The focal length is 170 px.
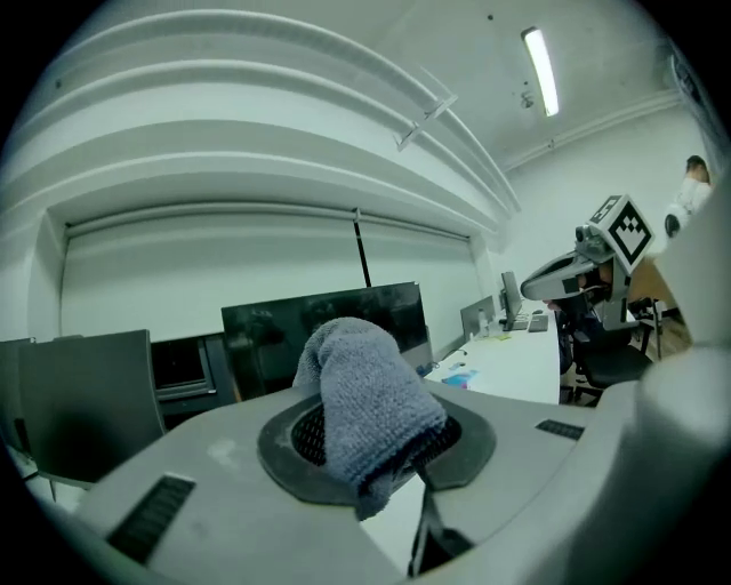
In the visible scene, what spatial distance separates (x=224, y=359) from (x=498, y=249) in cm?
327.5

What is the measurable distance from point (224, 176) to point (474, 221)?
2.455 meters

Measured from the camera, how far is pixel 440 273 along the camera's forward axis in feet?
4.940

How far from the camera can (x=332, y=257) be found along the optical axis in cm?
94.2

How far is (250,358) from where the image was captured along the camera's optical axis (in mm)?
309

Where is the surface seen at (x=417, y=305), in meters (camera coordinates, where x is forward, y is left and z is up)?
(0.620, -0.186, -0.052)

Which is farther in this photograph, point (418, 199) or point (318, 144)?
point (418, 199)

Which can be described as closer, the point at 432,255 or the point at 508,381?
the point at 508,381

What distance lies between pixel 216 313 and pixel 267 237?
426mm

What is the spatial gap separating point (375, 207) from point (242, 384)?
1125 millimetres

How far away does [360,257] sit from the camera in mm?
1046

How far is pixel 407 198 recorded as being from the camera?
1.105 metres

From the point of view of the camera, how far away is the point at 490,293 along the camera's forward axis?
189.5cm

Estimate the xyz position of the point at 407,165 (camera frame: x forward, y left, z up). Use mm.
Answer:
(1013, -276, 868)

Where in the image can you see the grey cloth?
[368,394]

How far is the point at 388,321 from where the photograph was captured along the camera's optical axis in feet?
1.743

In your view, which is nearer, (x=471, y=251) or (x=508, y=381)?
(x=508, y=381)

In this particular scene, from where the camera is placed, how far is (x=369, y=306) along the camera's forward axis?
497 mm
